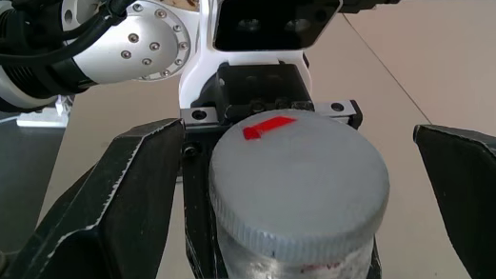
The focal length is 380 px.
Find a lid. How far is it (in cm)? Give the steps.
Pixel: (299, 182)
Endpoints: (210, 186), (388, 186)
Size in the image = 388 - 210 = 178 px
True size ≈ 4.4 cm
Depth = focal length · true size / size in the image = 380 · 4.4 / 178 = 9.4 cm
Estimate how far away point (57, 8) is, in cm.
21.5
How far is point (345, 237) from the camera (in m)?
0.081
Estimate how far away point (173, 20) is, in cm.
21.8
